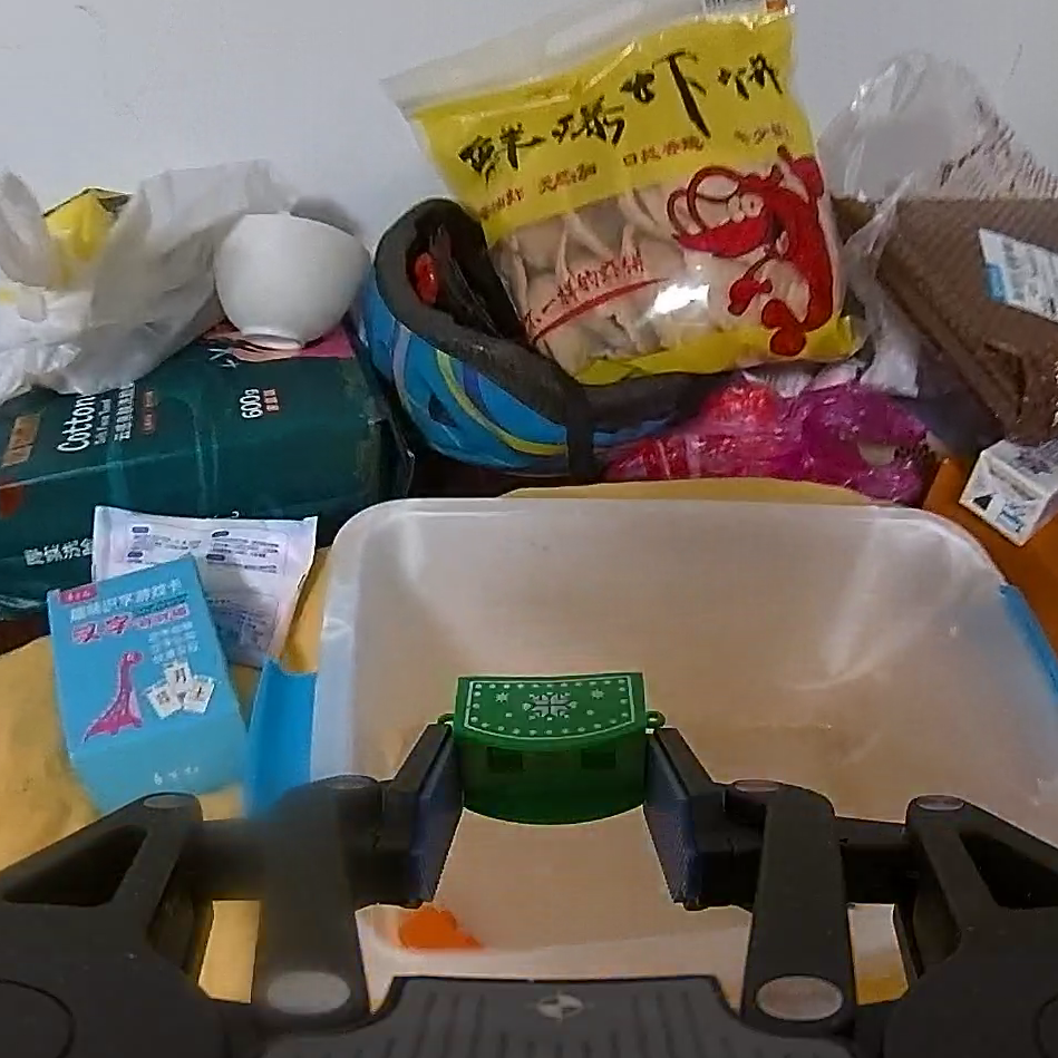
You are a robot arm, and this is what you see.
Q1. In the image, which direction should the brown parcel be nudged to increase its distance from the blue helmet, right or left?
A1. right

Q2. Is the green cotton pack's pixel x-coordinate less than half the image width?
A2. yes

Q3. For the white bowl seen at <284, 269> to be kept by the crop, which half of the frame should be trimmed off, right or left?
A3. right

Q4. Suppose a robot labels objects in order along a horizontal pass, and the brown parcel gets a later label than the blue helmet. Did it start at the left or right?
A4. left

